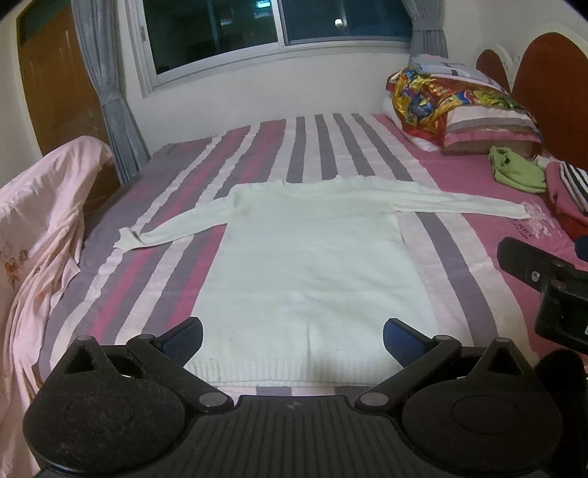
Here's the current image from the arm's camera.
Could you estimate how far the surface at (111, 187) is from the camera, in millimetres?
Somewhere near 1571 millimetres.
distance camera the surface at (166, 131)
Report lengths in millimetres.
1451 millimetres from the camera.
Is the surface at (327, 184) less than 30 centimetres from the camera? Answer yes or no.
no
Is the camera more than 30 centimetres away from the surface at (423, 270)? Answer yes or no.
yes
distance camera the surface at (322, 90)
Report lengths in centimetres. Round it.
133 centimetres from the camera.
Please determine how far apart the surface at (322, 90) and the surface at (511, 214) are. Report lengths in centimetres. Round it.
Around 121 centimetres.
